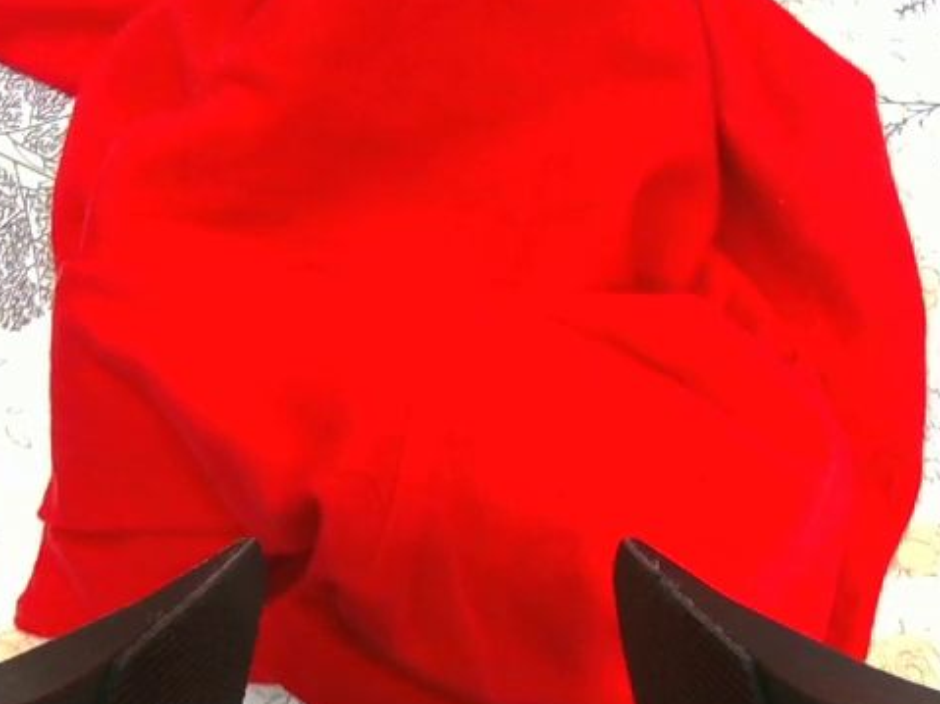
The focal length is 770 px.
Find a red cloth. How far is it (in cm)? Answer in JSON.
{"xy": [468, 283], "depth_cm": 17.4}
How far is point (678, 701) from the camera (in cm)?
11.2
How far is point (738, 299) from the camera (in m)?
0.199
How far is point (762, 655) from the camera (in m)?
0.089
